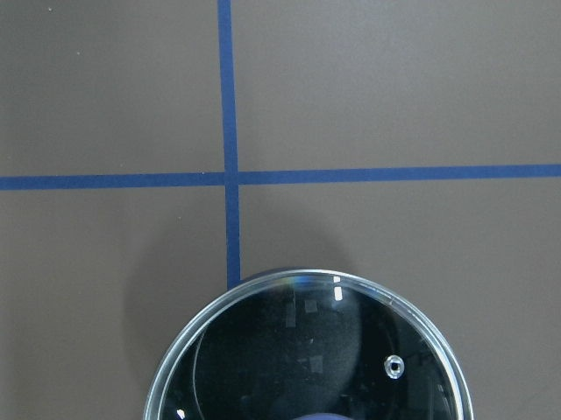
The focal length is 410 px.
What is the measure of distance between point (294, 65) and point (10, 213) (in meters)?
0.242

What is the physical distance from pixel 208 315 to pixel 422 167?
0.643 ft

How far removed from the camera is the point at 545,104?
323 millimetres

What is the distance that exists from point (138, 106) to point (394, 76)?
0.654ft

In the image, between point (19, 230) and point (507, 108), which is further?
point (507, 108)

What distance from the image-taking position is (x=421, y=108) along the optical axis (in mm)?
319

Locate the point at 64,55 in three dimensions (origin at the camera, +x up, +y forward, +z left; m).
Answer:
(0.118, 0.306, 0.163)

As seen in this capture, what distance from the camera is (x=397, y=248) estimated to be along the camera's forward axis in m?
0.314

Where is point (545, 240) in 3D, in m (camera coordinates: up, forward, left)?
(-0.023, 0.320, -0.209)

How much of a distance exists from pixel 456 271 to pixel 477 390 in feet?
0.306

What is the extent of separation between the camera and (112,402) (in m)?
0.301

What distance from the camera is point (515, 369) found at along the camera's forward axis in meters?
0.315

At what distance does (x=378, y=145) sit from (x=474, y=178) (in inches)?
3.17

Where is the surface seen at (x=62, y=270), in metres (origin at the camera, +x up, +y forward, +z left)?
(-0.044, 0.302, 0.162)

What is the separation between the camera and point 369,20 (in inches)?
12.54

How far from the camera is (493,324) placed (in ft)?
1.036

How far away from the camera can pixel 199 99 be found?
1.019ft

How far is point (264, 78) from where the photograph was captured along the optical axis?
313 mm

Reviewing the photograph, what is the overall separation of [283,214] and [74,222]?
156 millimetres
